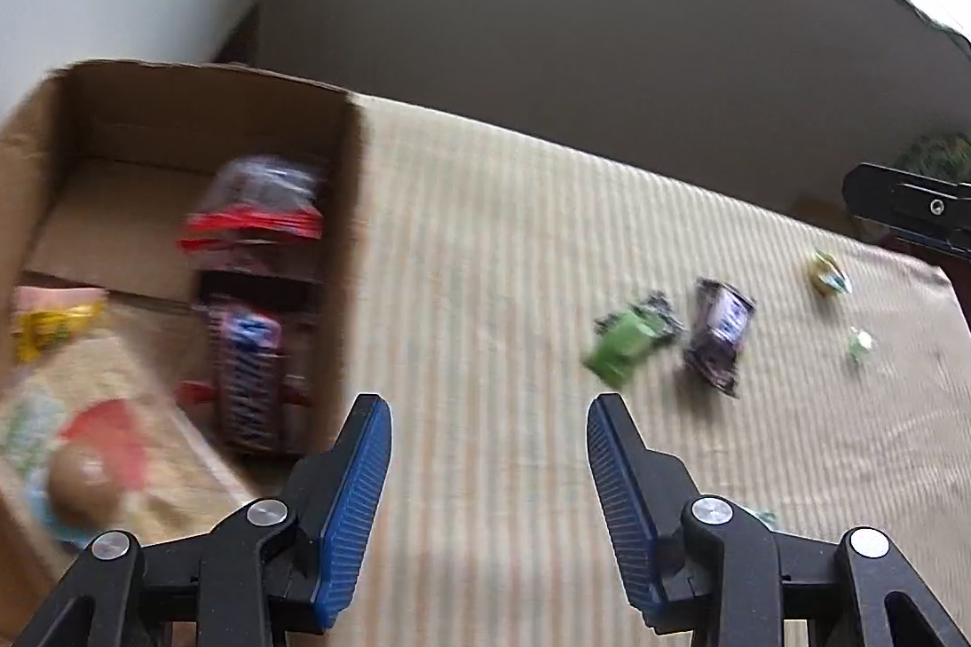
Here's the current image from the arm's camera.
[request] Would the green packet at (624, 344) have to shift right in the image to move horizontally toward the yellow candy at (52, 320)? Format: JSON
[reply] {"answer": "no"}
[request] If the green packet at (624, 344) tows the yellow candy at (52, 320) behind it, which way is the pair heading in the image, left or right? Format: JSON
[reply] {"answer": "right"}
